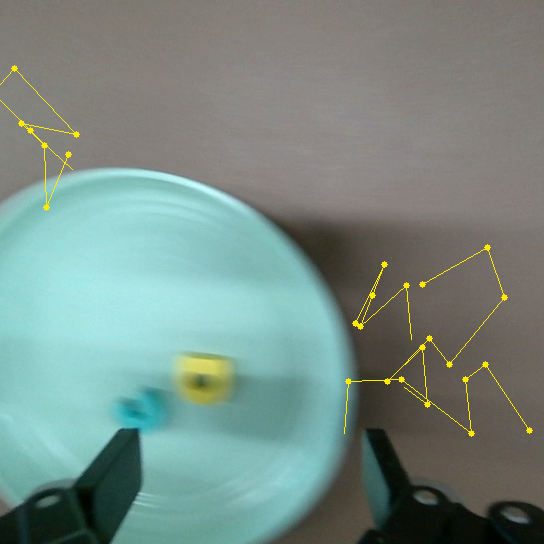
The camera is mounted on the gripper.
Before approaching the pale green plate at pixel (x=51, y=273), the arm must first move 10.4 centimeters left and 5.9 centimeters up.
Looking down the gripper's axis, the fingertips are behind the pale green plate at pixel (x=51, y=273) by 6.0 centimeters.
